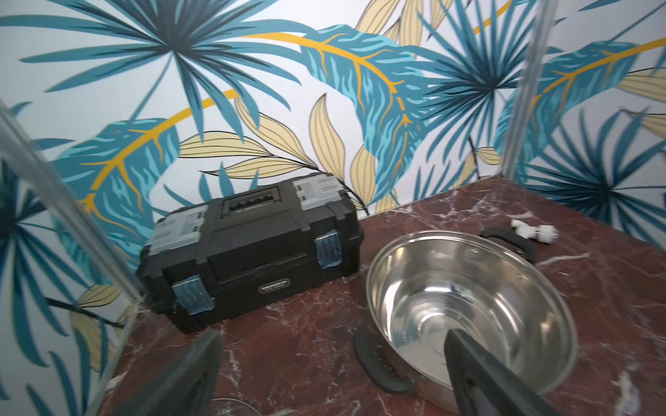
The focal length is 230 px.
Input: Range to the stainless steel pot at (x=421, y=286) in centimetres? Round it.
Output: 46
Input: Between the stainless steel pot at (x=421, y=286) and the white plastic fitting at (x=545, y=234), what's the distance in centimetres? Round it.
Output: 33
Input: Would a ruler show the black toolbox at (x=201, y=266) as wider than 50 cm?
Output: no
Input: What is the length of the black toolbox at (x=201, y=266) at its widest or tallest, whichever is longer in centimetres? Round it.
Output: 38
